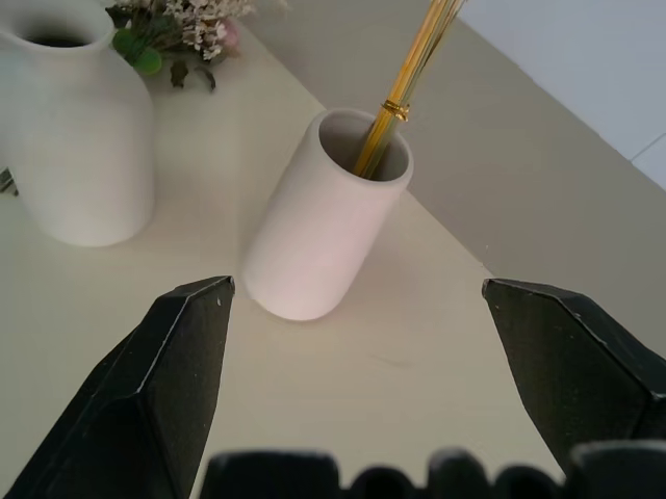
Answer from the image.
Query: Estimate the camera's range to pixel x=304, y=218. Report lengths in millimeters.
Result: Estimated at 219 mm.
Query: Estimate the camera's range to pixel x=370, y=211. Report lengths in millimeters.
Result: Estimated at 201 mm.
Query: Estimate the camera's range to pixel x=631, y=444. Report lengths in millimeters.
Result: Estimated at 61 mm.
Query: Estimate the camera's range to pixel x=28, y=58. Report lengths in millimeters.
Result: Estimated at 173 mm.
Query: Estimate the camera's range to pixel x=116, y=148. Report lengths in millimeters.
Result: Estimated at 210 mm.
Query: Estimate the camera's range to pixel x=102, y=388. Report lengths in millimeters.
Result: Estimated at 58 mm.
